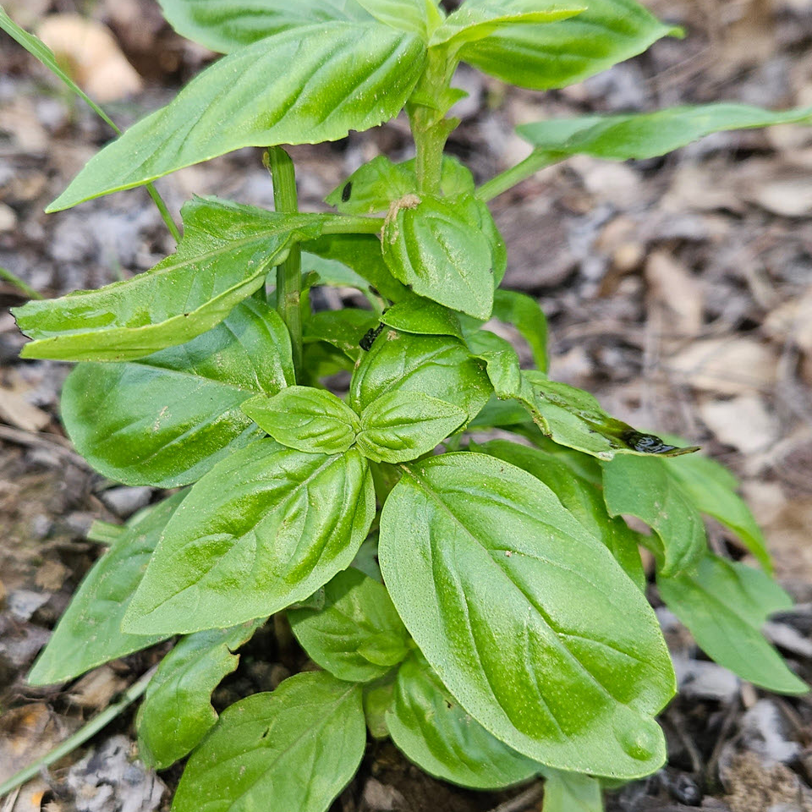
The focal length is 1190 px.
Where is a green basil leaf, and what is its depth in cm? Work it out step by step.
Location: (264, 101)
Edges: (47, 210), (423, 44)
Span in pixels = √((423 - 47)² + (210 - 44)²) = 411 px
True span ≈ 7.9 cm
Distance from the camera = focal length × true span / span in pixels = 1190 × 7.9 / 411 = 22.9 cm
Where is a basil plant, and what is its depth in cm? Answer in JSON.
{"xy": [414, 433], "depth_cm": 24.8}
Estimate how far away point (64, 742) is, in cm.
30.6
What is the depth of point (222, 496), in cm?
24.0
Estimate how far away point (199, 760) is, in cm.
27.9
